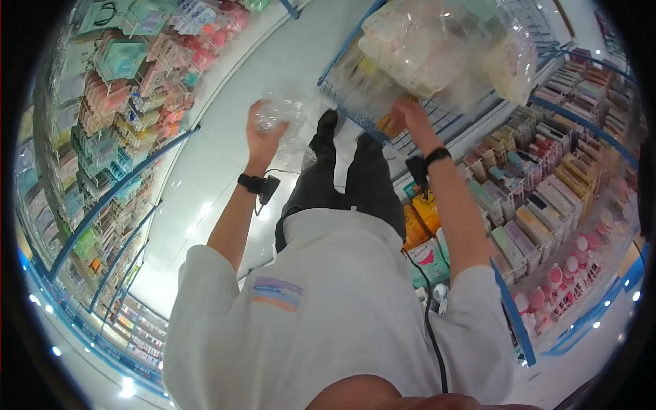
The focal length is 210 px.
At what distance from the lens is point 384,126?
2.429 feet

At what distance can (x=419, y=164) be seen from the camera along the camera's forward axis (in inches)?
17.83

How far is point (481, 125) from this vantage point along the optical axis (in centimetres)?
118.7

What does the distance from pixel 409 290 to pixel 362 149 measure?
2.738 ft

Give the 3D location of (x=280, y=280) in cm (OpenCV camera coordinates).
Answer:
(-7.4, 12.0, 26.1)

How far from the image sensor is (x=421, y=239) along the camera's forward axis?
4.025 ft

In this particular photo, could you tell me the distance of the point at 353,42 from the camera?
1.805ft

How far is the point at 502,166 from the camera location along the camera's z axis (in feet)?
3.604

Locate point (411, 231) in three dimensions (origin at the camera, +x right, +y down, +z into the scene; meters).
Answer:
(0.465, 0.240, 1.214)

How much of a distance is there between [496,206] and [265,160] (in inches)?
42.88

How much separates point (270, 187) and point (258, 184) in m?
0.030

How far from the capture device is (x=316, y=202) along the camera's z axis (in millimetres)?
670

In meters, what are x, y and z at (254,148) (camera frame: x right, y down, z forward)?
(-0.173, -0.093, 0.425)

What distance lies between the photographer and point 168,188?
186.2 centimetres

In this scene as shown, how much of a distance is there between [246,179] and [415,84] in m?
0.503

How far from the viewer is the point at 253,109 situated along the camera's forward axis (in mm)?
398
